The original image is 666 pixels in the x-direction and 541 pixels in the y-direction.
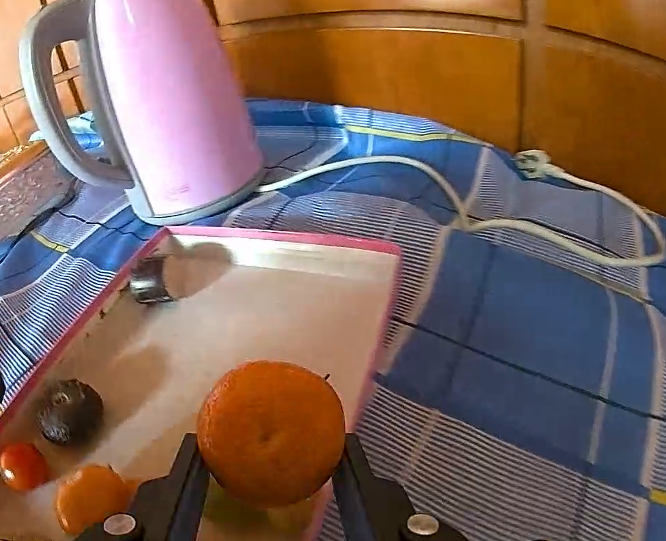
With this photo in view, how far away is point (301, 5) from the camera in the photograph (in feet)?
1.381

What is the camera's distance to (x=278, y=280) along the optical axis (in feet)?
0.955

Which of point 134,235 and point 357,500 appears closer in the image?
point 357,500

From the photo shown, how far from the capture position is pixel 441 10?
36.5cm

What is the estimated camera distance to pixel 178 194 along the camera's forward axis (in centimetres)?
35.5

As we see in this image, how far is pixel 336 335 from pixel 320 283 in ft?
0.160

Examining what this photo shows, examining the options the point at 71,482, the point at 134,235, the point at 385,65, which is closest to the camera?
the point at 71,482

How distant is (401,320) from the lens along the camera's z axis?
10.32 inches

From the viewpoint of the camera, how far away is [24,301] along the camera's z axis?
317 millimetres

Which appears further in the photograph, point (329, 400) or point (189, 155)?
point (189, 155)

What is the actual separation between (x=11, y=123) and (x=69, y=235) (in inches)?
30.28

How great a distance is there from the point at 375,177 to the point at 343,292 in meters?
0.162

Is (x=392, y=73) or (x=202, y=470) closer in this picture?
(x=202, y=470)

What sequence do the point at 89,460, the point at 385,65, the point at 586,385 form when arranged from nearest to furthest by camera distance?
the point at 89,460 < the point at 586,385 < the point at 385,65

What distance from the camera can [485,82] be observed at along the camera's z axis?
1.287 ft

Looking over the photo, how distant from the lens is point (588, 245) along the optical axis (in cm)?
30.4

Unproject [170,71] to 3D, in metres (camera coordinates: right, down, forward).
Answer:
(-0.125, -0.169, 0.301)

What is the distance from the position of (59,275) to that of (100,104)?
0.171 meters

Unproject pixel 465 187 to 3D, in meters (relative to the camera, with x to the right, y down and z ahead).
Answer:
(0.128, -0.082, 0.387)

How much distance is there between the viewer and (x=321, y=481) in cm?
9.6

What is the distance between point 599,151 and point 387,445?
38.0 cm

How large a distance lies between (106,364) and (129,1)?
0.285 m

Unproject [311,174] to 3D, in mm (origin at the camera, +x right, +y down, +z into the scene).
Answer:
(-19, -95, 408)
